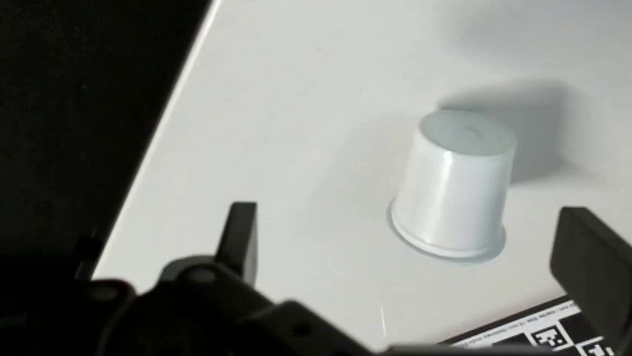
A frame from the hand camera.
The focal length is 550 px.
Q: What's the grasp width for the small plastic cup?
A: approximately 1.6 in
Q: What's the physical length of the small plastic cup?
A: approximately 2.4 in
